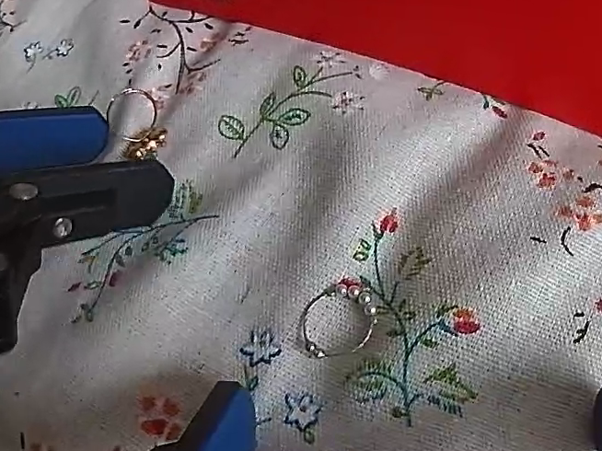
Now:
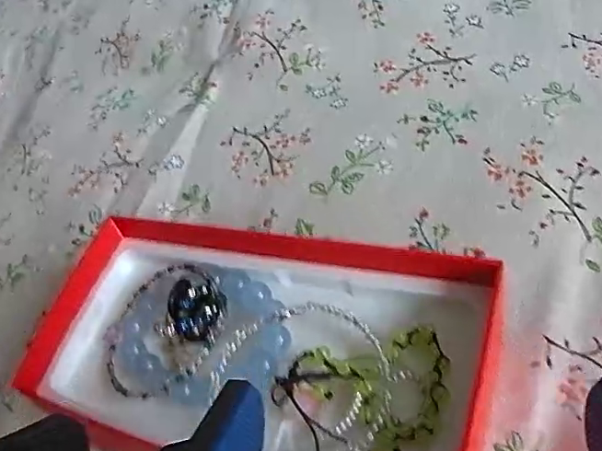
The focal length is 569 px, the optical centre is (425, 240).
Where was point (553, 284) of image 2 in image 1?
out of view
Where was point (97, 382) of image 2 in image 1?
out of view
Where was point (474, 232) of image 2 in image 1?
out of view
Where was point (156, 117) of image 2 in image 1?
out of view
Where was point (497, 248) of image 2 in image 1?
out of view
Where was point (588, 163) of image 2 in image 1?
out of view
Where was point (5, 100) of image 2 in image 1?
out of view
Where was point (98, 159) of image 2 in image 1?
out of view
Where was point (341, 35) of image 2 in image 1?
out of view
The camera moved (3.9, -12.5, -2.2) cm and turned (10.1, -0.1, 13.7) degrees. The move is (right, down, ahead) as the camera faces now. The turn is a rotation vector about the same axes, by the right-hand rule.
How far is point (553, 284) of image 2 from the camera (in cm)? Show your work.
Match in image 1: out of view, so can't triangulate
Depth by eye ≈ 24.3 cm
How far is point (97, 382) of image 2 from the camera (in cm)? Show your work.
Match in image 1: out of view, so can't triangulate
Depth by eye ≈ 19.7 cm
